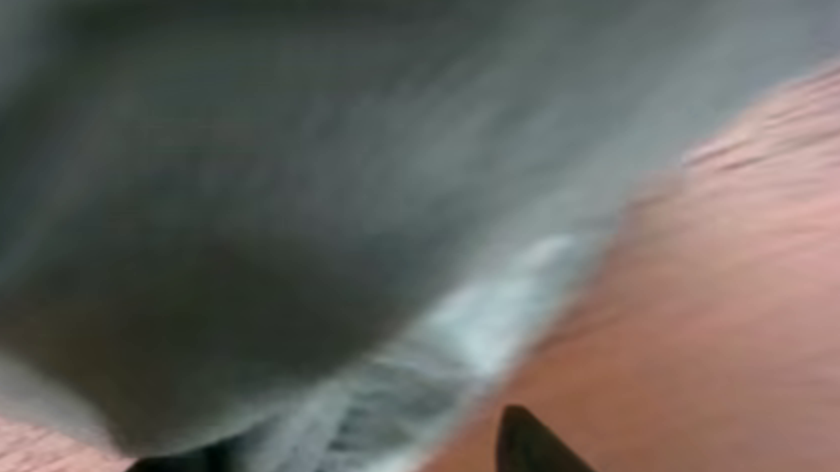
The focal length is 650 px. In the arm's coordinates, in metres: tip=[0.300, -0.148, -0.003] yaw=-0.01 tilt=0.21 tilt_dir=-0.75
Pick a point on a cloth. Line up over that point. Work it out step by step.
Cloth: pixel (205, 121)
Where the gripper would land: (351, 400)
Offset right in the image ≈ -0.016 m
Offset up in the image ≈ 0.047 m
Image right, in the arm's axes = (cos(yaw), sin(yaw)) = (cos(-0.01), sin(-0.01)) = (1.000, -0.010)
Image up, in the arm's axes = (-sin(yaw), cos(yaw)) = (0.010, 1.000)
Move = offset right * image right + offset up * image up = -0.016 * (1.000, -0.010) + 0.047 * (0.010, 1.000) = (-0.016, 0.047) m
New position = tip + move = (0.300, -0.148) + (-0.016, 0.047) = (0.284, -0.101) m
Length of the move = sqrt((-0.016)^2 + 0.047^2) = 0.050 m
Lined up to begin with (within 0.02 m)? 0.050 >= 0.02, so no
